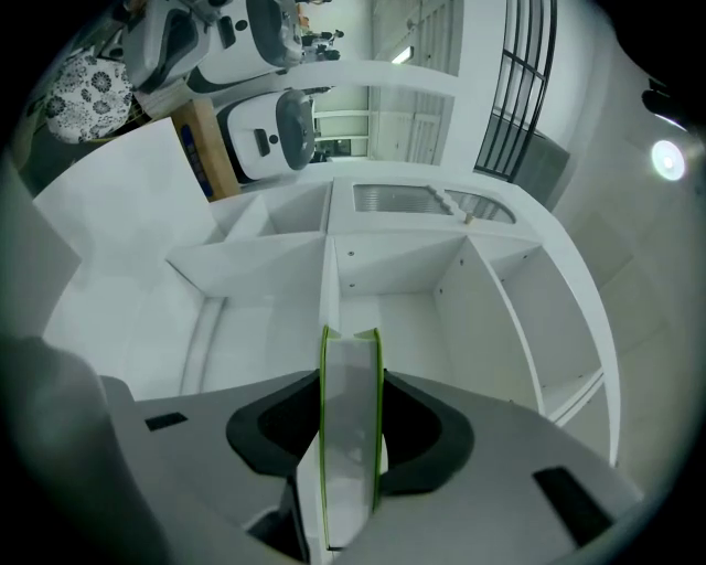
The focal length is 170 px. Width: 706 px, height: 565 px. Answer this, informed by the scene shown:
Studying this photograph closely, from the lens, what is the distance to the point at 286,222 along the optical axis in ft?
1.919

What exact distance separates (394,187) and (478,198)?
29.8 centimetres

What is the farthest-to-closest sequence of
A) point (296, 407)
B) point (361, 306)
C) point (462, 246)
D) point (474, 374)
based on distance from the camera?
point (361, 306), point (462, 246), point (474, 374), point (296, 407)

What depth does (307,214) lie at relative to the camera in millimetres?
565

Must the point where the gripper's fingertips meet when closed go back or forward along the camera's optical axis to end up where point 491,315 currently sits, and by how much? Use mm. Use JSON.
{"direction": "forward", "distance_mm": 155}

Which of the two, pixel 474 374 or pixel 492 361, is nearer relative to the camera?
pixel 492 361

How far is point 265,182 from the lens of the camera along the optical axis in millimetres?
1024

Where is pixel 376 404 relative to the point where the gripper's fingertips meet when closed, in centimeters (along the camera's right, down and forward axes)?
(2.0, 1.4, -2.6)

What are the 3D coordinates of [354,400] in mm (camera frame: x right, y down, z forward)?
(1, 64, 81)

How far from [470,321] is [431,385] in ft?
1.104

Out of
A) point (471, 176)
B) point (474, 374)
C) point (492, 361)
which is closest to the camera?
point (492, 361)

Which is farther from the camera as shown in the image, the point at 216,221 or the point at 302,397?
the point at 216,221

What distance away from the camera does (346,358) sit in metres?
0.090

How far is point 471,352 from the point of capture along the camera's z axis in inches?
12.22

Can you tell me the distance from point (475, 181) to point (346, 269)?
1.887 m

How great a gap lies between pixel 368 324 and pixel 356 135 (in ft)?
21.673

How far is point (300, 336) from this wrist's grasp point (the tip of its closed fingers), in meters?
0.383

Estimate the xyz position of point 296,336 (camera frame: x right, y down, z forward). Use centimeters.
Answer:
(-16.3, 14.8, 44.9)

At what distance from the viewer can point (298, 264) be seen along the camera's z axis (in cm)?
39.8

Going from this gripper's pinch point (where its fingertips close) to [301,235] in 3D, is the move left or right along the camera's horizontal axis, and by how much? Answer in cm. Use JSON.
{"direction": "left", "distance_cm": 10.2}

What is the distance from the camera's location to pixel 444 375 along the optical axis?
1.199 feet

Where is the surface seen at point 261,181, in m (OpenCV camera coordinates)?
(-0.677, -0.760, 1.030)

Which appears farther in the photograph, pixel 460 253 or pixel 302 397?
pixel 460 253

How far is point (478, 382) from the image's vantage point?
0.274m

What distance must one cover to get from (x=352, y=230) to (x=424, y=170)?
1605mm

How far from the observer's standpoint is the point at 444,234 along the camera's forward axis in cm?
32.9

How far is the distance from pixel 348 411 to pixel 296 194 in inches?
23.26
